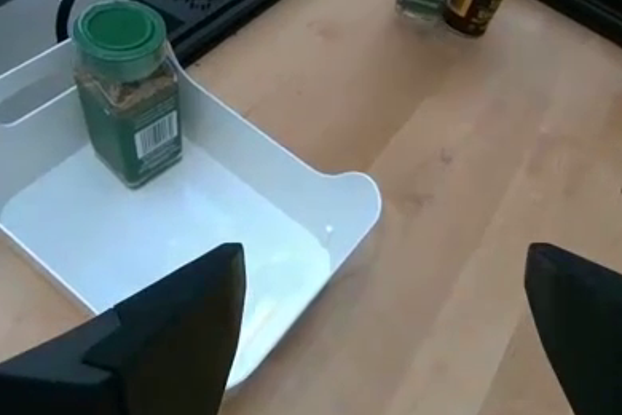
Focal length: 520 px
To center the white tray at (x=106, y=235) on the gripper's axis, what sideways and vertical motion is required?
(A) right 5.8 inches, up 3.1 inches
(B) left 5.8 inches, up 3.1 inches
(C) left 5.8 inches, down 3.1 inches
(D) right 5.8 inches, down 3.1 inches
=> (C)
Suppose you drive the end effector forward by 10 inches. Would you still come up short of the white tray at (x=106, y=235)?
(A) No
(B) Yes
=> (A)
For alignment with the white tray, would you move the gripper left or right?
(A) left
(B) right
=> (A)
